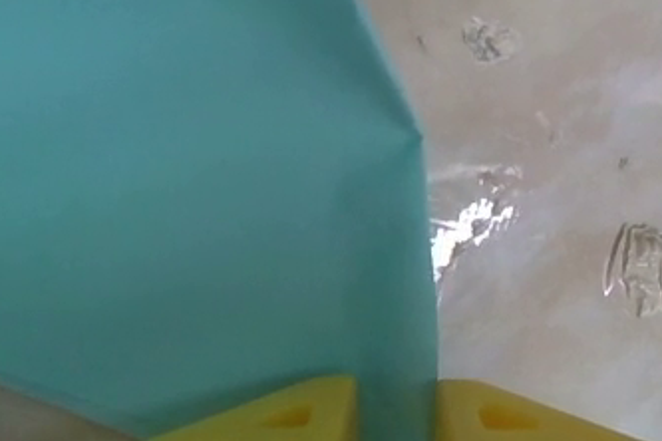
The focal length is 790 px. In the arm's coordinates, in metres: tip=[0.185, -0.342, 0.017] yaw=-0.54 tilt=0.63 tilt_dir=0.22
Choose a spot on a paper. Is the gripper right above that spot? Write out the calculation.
Paper: pixel (96, 144)
Where the gripper would land: (383, 404)
Offset right in the picture ≈ -0.034 m
Offset up in the picture ≈ 0.033 m
Picture right, in the arm's axes = (cos(yaw), sin(yaw)) = (cos(-0.54), sin(-0.54)) = (0.858, -0.514)
Picture up, in the arm's axes = (-sin(yaw), cos(yaw)) = (0.514, 0.858)
Move = offset right × picture right + offset up × picture up = -0.034 × (0.858, -0.514) + 0.033 × (0.514, 0.858) = (-0.012, 0.046) m
New position = tip + move = (0.185, -0.342) + (-0.012, 0.046) = (0.173, -0.296) m
Distance to move = √((-0.012)² + 0.046²) = 0.048 m
Lined up (within 0.02 m)? 0.048 ≥ 0.02, so no
